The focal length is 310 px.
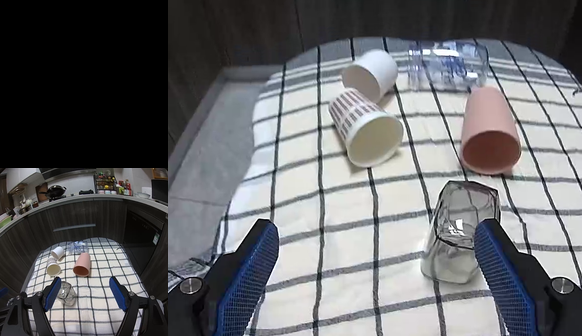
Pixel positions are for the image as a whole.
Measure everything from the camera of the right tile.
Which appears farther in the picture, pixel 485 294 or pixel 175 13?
pixel 175 13

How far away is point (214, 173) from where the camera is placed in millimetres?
983

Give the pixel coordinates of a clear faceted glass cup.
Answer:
(459, 237)

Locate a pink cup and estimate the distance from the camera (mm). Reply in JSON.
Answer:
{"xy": [489, 135], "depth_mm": 355}

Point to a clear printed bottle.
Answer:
(449,66)

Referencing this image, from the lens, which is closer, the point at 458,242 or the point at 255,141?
the point at 458,242

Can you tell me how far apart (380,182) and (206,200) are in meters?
0.785

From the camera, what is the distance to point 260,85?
1.255m

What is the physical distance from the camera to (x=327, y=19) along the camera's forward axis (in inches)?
39.68

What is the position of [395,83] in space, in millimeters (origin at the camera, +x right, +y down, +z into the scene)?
(33, -135, 488)

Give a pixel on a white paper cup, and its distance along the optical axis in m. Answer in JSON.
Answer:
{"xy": [372, 74], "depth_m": 0.408}

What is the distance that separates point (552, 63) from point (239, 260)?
641mm

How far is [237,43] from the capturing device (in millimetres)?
1101

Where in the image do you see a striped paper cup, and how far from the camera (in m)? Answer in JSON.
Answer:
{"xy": [365, 130], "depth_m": 0.344}

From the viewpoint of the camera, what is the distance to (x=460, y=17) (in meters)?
0.963

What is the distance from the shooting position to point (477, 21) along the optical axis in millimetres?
965

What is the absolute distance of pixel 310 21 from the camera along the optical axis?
3.335 ft

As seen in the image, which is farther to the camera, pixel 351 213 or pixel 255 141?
pixel 255 141

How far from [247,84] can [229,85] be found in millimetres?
98

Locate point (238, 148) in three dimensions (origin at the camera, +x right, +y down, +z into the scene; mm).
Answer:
(-491, -63, 1050)

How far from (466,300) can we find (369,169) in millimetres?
193

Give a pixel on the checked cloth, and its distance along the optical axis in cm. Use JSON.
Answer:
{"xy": [380, 306], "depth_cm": 28.3}

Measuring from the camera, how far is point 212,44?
108.3 cm
